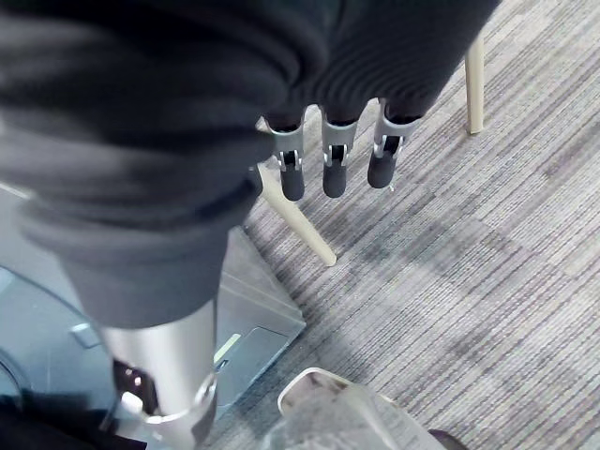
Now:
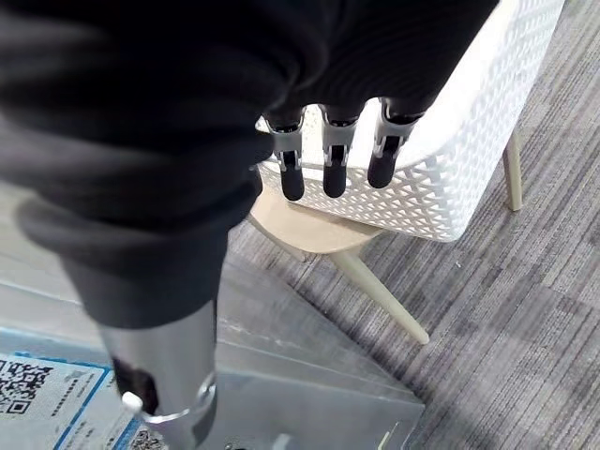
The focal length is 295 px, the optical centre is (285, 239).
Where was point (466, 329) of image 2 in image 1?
[376, 255]
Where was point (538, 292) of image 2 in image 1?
[466, 223]
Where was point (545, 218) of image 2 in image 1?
[503, 145]
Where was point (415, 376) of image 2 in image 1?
[311, 297]
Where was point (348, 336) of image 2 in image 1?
[260, 252]
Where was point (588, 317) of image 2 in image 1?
[513, 256]
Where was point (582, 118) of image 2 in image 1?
[584, 36]
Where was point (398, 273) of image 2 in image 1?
hidden
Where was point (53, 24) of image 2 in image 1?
on the gripper
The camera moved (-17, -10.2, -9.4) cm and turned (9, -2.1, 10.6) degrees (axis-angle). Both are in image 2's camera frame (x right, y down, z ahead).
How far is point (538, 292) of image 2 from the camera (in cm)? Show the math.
Match in image 1: (466, 223)
Lens distortion: small
Corrected for the turn = (466, 223) rotated by (-9, 2.1, -10.6) degrees = (478, 235)
Shift in x = 478 - 538 = -60 px
Pixels from centre = 478 - 285 = 193 px
Depth = (focal length × move right - pixels from centre × move ahead) / shift = (295 × (-17) - 193 × (-9.4)) / (-60) = (-5015 - (-1814.2)) / (-60) = -3200.8 / (-60) = 53.3 cm
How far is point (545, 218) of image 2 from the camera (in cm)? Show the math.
Match in image 1: (503, 145)
Lens distortion: small
Corrected for the turn = (503, 145) rotated by (-9, 2.1, -10.6) degrees = (493, 154)
Shift in y = 154 - 218 = -64 px
Pixels from centre = 154 - 239 = -85 px
Depth = (focal length × move down - pixels from centre × move ahead) / shift = (295 × (-10.2) - (-85) × (-9.4)) / (-64) = (-3009 - 799) / (-64) = -3808 / (-64) = 59.5 cm
